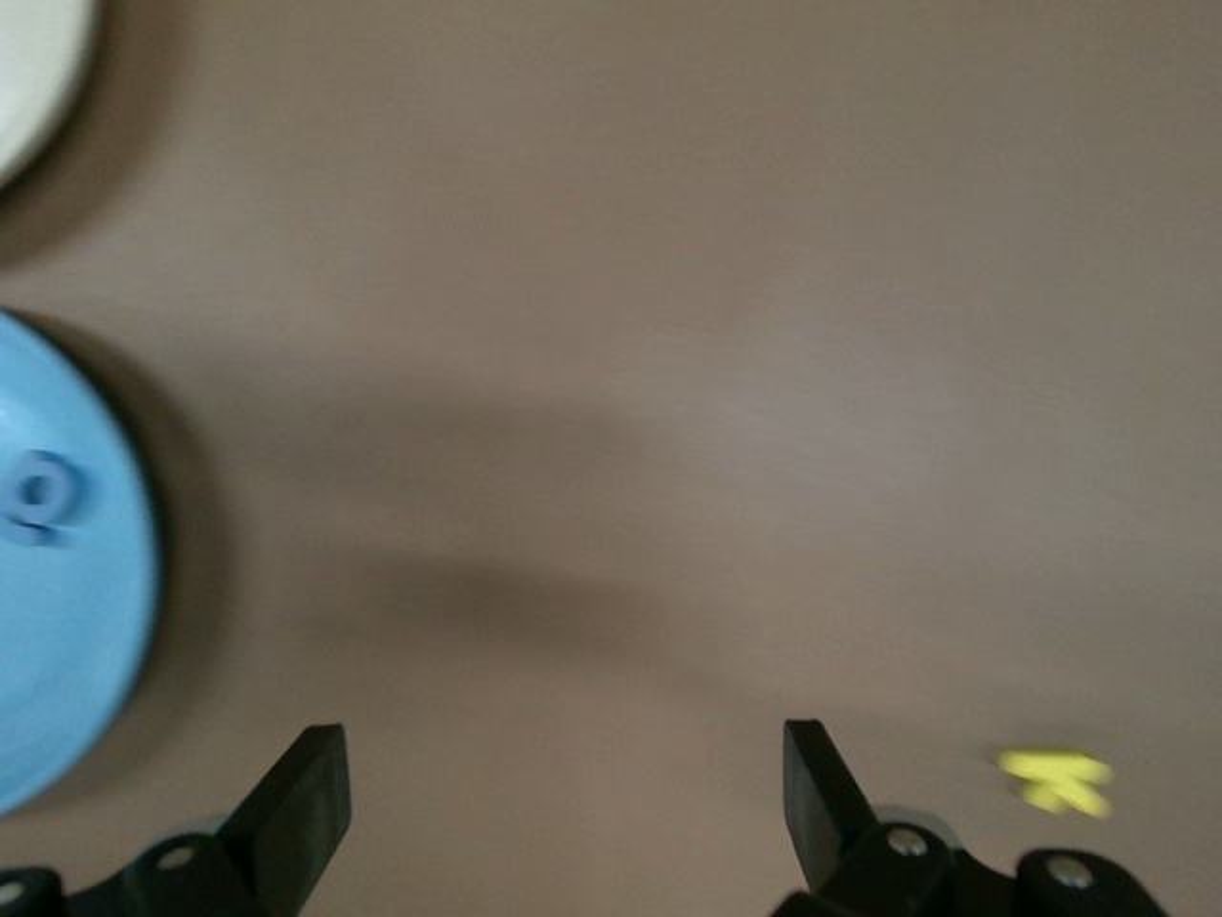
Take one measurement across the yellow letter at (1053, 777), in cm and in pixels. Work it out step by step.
Actual size ≈ 2.5 cm
Opposite edges: (1050, 812), (1056, 749)
Size in pixels = √((1056 - 1050)² + (812 - 749)²) = 63 px
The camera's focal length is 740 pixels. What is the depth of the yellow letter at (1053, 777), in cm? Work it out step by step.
Depth = focal length · actual size / size in pixels = 740 · 2.5 / 63 = 29.4 cm
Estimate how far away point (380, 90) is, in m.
0.26
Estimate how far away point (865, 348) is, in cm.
26.7
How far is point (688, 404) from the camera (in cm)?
26.8
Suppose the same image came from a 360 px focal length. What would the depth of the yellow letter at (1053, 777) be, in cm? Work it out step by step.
Depth = focal length · actual size / size in pixels = 360 · 2.5 / 63 = 14.3 cm
